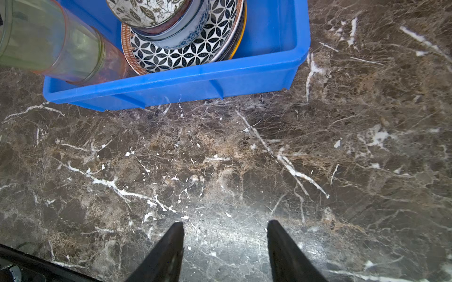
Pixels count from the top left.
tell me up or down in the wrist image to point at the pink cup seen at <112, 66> Up.
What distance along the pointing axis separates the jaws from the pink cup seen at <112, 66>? 7.8 inches.
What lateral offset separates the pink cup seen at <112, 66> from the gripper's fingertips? Left 6.6 inches.
